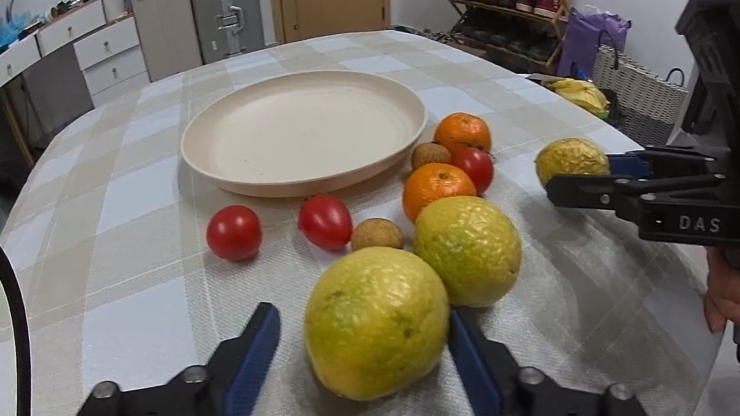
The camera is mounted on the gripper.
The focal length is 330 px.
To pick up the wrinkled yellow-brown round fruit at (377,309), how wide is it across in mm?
55 mm.
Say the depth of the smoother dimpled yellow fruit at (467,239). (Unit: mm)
140 mm.
